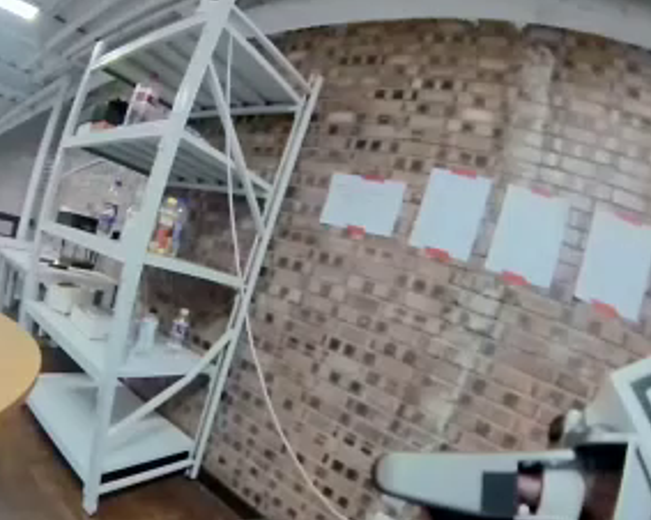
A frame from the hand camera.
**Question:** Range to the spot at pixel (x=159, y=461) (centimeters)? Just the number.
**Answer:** 118.4

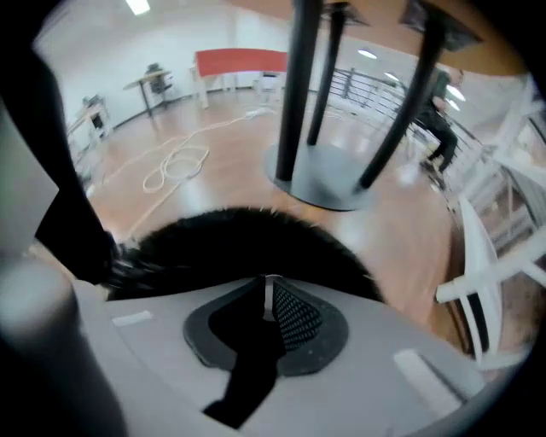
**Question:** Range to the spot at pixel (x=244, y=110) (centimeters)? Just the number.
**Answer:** 102.3

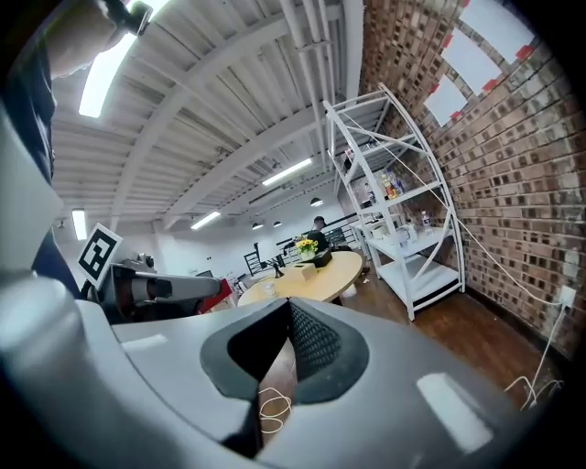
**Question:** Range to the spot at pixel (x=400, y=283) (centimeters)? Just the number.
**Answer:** 108.7

